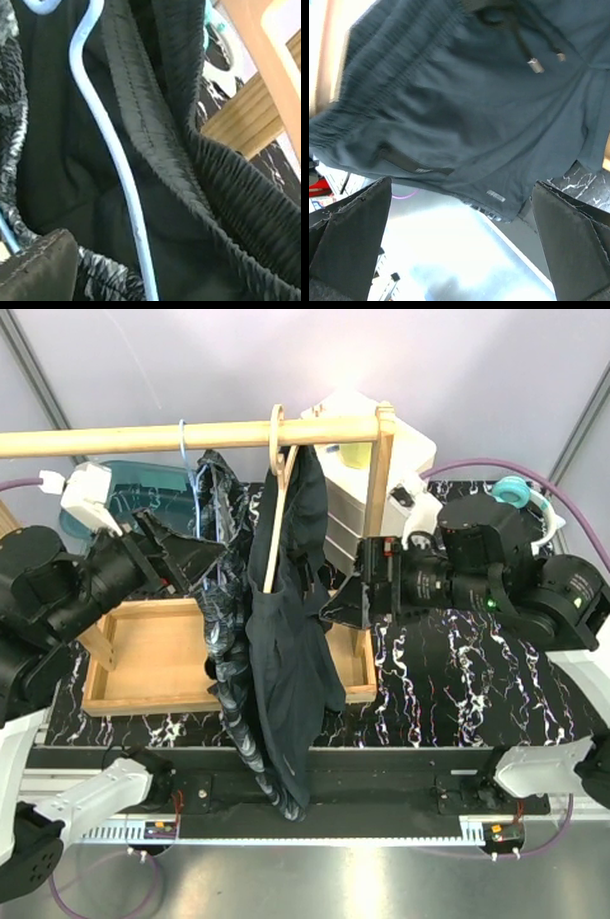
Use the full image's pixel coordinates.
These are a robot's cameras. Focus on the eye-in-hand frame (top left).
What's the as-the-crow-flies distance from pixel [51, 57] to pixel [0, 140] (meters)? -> 0.112
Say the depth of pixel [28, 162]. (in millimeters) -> 392
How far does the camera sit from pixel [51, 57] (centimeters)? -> 36.2
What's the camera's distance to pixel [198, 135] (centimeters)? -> 25.0
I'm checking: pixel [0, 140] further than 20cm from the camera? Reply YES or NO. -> YES
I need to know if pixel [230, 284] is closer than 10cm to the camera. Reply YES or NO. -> NO
